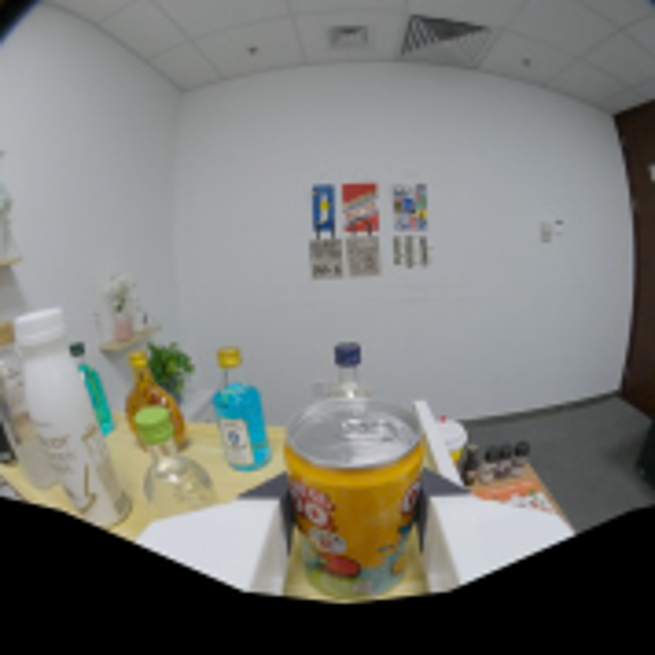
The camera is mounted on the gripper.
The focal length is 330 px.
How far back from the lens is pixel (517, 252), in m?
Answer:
about 1.762 m
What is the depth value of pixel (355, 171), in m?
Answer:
about 1.742 m
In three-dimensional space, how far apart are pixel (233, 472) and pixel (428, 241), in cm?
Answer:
about 182.2 cm
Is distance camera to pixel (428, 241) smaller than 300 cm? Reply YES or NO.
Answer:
YES
